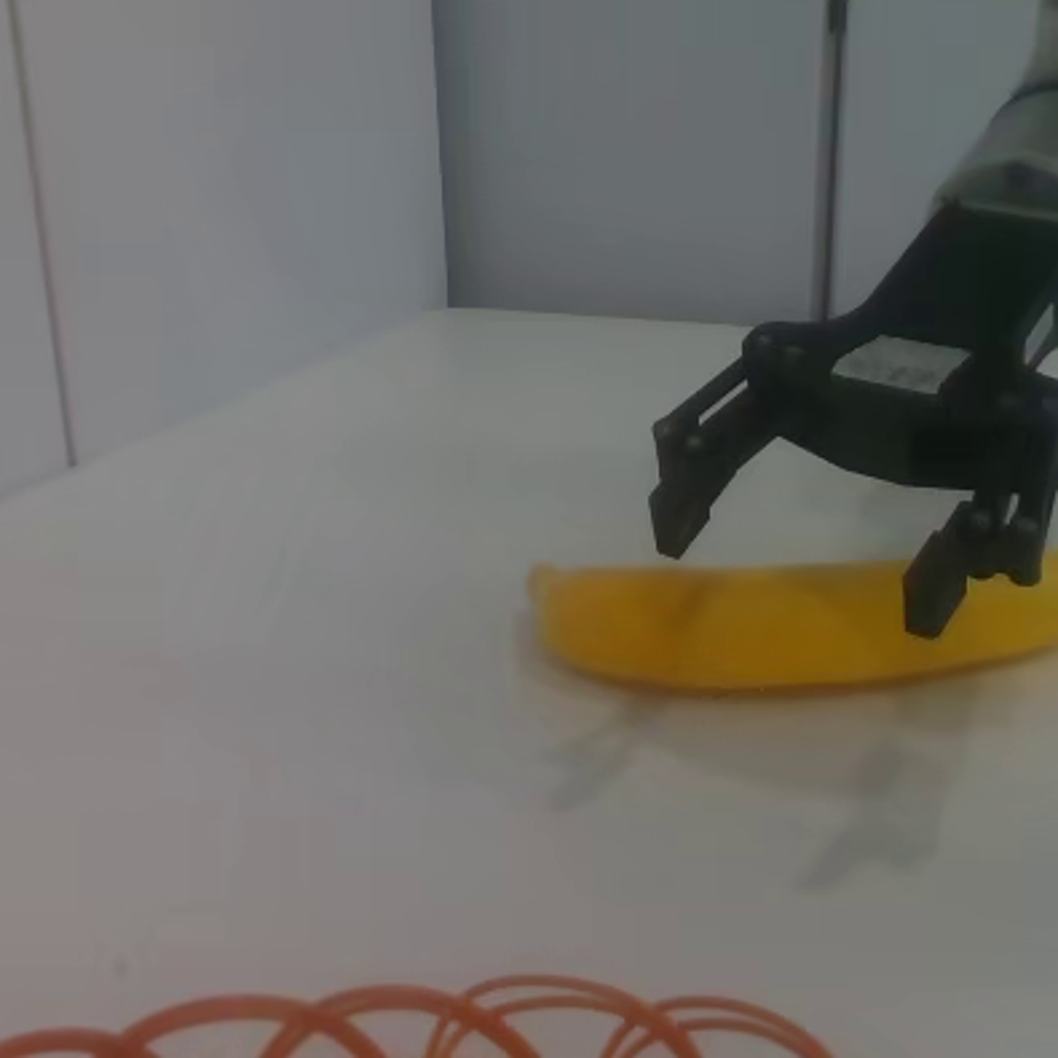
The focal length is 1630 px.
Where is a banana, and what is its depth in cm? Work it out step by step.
Position in the image: (721, 625)
Endpoints: (820, 565), (824, 686)
Size in the image = sqrt((824 - 820)**2 + (686 - 565)**2) = 121 px
Real size ~ 3.8 cm
Distance = focal length * real size / size in the image = 1630 * 3.8 / 121 = 51.2 cm
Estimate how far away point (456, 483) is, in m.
0.691
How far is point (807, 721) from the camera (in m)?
0.474
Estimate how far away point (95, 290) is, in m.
0.725
